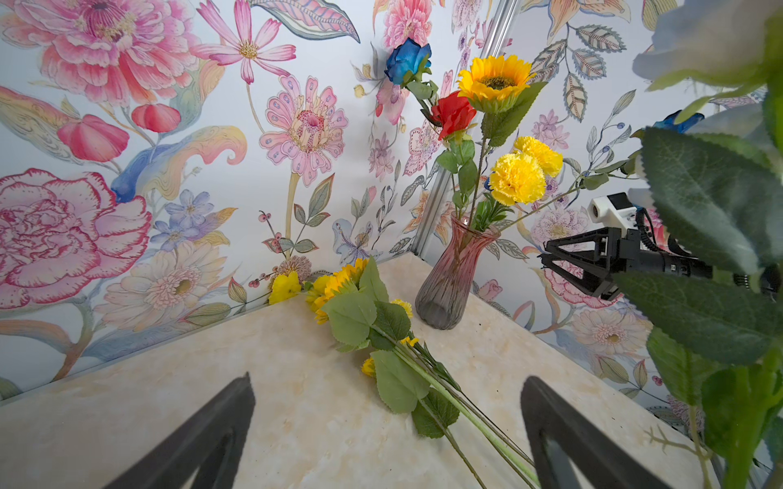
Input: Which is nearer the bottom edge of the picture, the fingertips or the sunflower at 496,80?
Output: The fingertips.
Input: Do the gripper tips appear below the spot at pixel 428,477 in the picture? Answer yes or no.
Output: No.
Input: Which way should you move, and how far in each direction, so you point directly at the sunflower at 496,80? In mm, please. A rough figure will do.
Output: Right: 135 mm; up: 98 mm.
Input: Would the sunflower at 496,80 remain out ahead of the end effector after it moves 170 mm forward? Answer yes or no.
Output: Yes.
